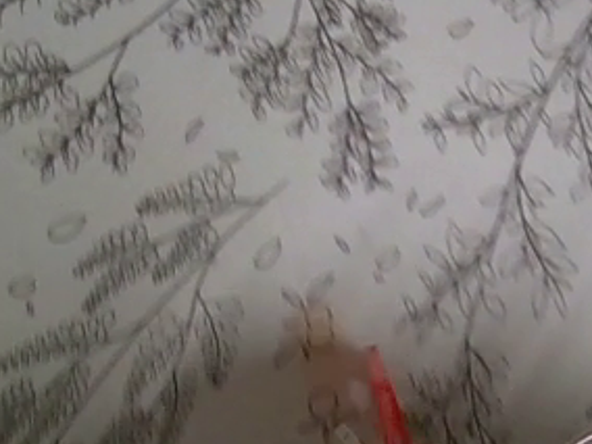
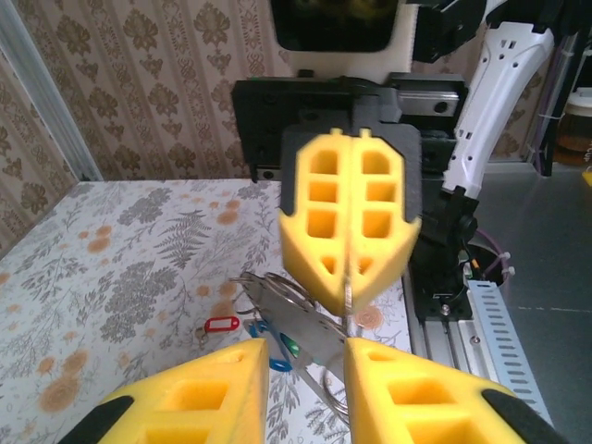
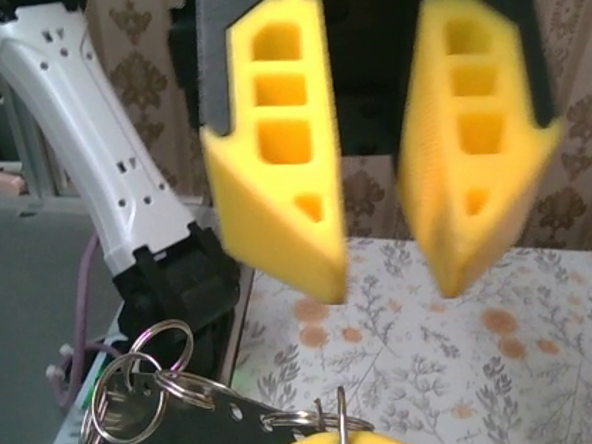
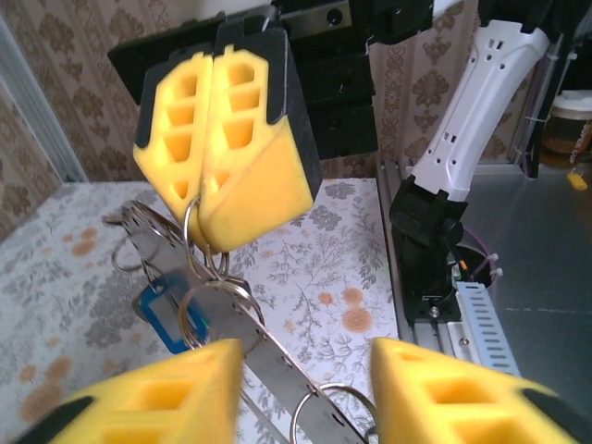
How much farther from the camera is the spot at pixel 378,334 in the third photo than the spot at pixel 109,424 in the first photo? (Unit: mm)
408 mm
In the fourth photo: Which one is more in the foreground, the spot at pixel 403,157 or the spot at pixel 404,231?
the spot at pixel 404,231
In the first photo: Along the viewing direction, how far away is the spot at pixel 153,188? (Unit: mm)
approximately 157 mm
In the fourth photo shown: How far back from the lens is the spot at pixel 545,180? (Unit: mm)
approximately 696 mm
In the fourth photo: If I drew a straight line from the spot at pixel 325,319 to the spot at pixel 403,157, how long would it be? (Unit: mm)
approximately 439 mm
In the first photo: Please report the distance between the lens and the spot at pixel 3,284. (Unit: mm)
approximately 152 mm
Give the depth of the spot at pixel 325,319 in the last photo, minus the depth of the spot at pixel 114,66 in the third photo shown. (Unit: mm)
-185 mm
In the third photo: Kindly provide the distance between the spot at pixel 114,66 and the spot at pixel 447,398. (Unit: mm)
approximately 526 mm
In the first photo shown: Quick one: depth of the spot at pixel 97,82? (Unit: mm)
approximately 158 mm
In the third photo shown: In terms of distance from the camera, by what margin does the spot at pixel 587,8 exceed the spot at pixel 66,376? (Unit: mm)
approximately 101 mm
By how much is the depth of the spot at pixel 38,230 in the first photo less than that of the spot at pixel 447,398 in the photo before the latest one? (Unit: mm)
338 mm
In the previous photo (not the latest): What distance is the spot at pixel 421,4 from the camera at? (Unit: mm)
approximately 123 mm
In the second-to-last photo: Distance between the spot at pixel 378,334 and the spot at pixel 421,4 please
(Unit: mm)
approximately 469 mm
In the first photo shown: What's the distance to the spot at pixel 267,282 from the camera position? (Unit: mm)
approximately 157 mm
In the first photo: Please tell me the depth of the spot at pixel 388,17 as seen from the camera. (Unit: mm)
approximately 165 mm
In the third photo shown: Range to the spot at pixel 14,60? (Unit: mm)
approximately 400 mm
